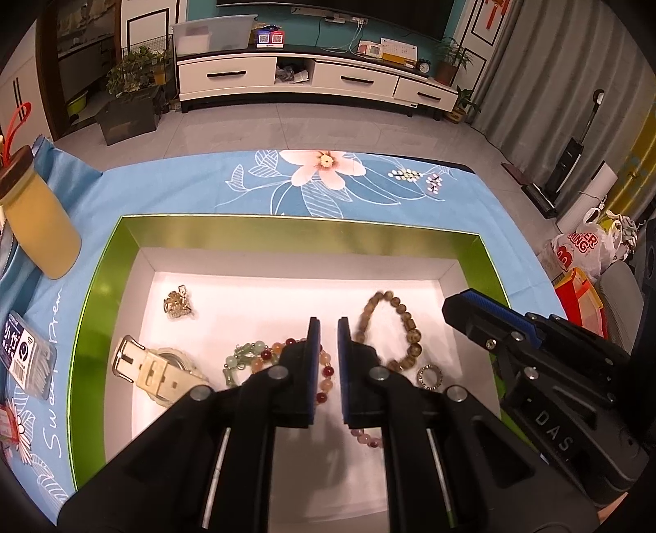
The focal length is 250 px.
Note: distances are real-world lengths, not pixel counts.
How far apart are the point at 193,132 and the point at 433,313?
4.697 feet

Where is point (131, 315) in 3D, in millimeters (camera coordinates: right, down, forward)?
(-148, 42, 143)

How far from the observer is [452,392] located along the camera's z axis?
0.210 feet

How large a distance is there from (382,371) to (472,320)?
67 mm

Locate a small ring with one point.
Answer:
(429, 376)

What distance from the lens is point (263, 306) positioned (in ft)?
0.627

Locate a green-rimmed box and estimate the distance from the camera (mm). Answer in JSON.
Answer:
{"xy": [287, 234], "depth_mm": 162}

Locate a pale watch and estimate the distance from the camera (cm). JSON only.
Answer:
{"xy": [156, 365], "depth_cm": 9.9}

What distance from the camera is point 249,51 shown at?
3.353 feet

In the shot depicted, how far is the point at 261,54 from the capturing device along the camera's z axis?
1.061 meters

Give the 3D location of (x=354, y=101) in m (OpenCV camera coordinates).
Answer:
(0.187, -1.132, 1.536)

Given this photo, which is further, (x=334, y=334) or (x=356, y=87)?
(x=356, y=87)

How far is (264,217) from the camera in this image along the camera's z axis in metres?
0.148

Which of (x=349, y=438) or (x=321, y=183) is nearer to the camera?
(x=349, y=438)

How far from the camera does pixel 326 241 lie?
172 mm

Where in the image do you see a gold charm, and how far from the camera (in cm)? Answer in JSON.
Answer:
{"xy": [177, 301], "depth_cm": 16.3}

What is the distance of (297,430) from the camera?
0.142 metres

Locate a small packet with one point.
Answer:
[25,353]

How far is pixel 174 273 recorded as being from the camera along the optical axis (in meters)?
0.187

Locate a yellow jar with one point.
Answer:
(41, 230)

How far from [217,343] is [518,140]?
2546 millimetres

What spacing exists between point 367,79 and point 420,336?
174.3 cm

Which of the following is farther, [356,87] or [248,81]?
[356,87]
